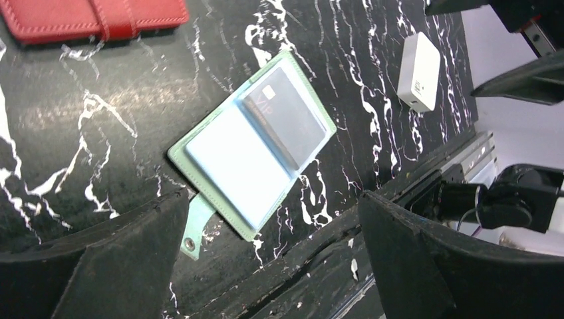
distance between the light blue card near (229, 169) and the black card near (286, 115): 3.1 inches
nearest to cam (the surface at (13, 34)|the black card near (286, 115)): the surface at (13, 34)
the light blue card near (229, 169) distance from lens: 9.2 inches
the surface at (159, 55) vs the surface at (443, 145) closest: the surface at (159, 55)
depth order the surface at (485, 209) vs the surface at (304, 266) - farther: the surface at (485, 209)
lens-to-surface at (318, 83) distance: 12.4 inches
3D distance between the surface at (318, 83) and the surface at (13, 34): 9.8 inches
